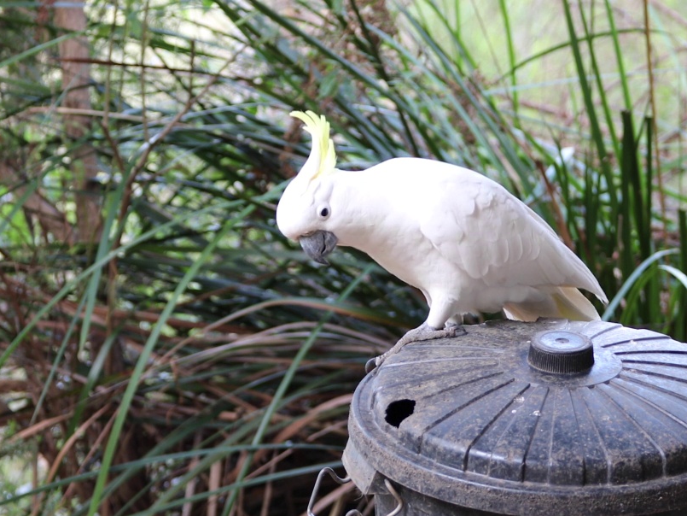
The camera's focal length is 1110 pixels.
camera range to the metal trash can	101.2 centimetres
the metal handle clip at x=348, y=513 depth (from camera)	108.2 centimetres
